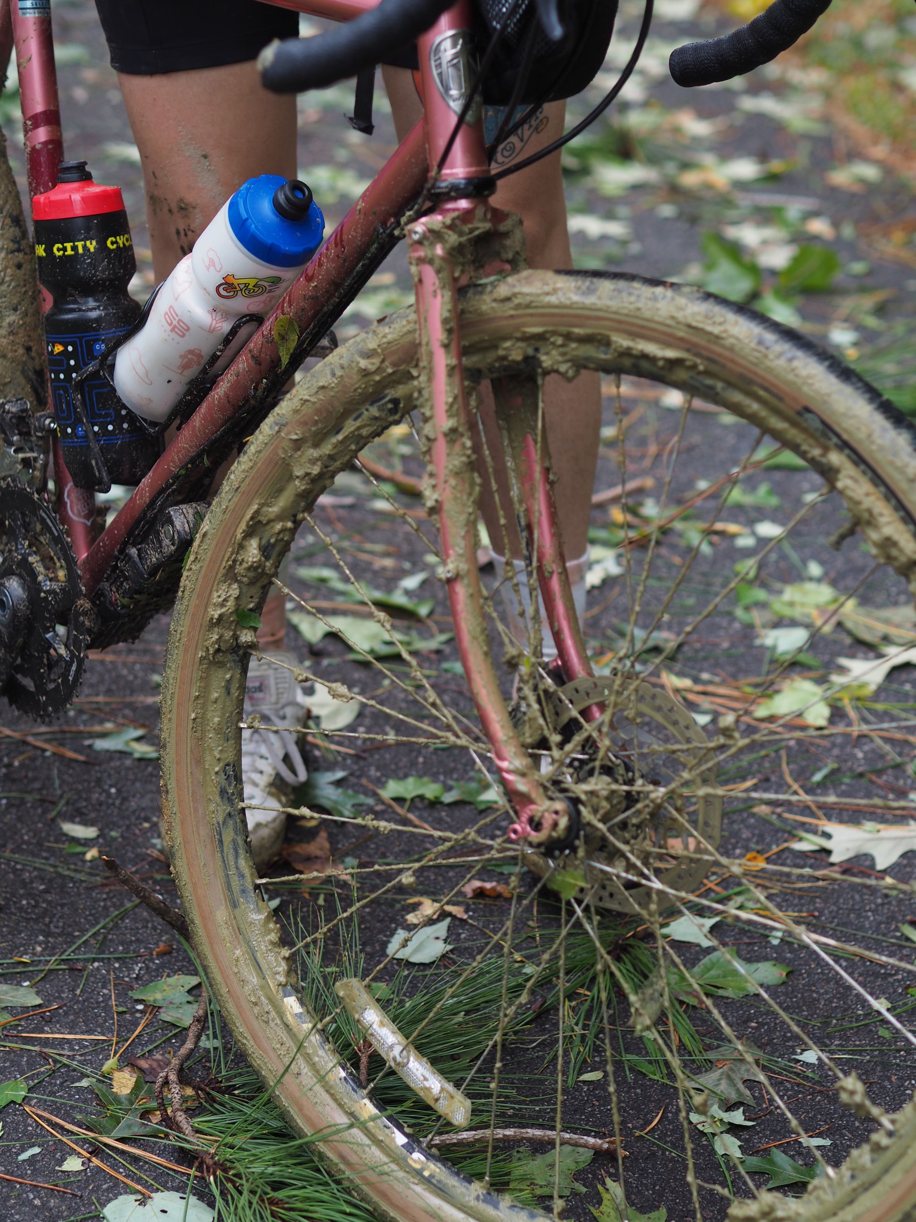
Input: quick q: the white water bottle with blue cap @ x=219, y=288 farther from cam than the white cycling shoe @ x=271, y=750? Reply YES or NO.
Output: NO.
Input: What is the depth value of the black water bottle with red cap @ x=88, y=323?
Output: 1.25 m.
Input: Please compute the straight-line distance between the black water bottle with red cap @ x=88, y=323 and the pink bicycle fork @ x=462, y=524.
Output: 0.37 m.
